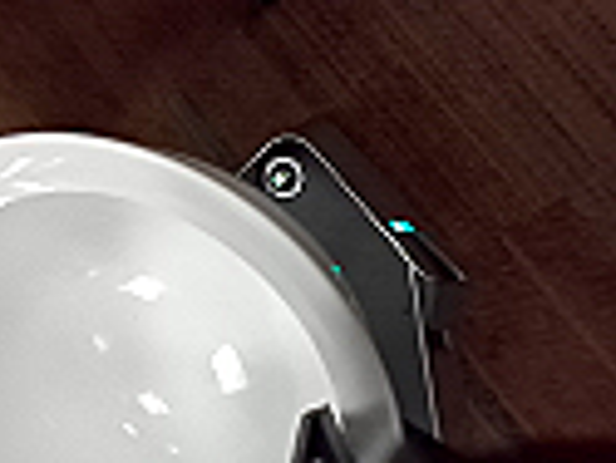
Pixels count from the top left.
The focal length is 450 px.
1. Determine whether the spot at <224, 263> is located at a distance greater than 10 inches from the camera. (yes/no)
No.
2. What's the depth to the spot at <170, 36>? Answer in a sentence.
Seen from the camera, the spot at <170, 36> lies at a depth of 36.0 inches.
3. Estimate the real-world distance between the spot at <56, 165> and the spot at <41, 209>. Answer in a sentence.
The spot at <56, 165> and the spot at <41, 209> are 0.8 inches apart.
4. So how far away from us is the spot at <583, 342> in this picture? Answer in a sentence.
The z-distance from the camera to the spot at <583, 342> is 31.4 inches.
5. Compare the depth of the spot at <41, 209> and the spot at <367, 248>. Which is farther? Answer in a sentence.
Of the spot at <41, 209> and the spot at <367, 248>, the one farther from the camera is the spot at <367, 248>.
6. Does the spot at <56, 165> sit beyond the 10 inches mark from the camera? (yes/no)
No.
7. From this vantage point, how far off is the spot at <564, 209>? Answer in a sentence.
In camera coordinates, the spot at <564, 209> has a depth of 29.9 inches.
